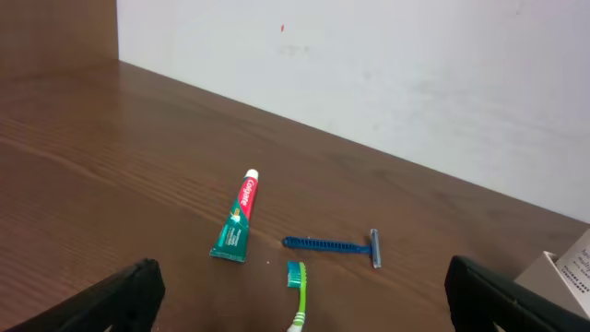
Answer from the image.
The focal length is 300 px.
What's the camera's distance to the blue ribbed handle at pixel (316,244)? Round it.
0.34 m.
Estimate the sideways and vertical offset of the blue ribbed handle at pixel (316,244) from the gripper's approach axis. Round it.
Right 0.02 m, then down 0.16 m.
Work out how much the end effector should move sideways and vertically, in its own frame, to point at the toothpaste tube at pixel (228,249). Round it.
Left 0.07 m, then down 0.13 m.
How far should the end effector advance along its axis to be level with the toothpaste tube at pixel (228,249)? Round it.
0.16 m.
